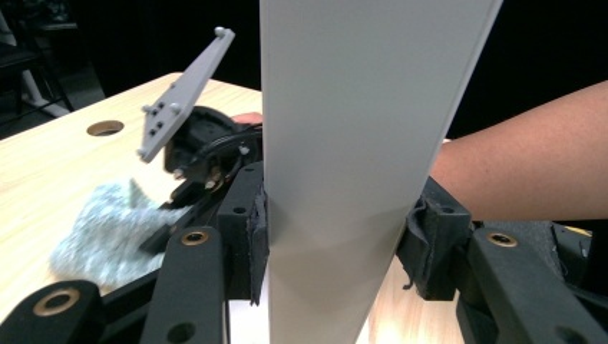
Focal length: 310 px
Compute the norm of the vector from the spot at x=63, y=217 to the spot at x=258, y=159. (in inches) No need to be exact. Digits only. 10
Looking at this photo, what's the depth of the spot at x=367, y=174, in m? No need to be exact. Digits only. 0.08
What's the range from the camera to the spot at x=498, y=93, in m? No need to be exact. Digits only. 0.72
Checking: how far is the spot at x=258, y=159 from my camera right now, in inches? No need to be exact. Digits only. 8
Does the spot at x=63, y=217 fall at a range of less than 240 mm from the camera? No
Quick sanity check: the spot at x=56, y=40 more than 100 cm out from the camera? Yes
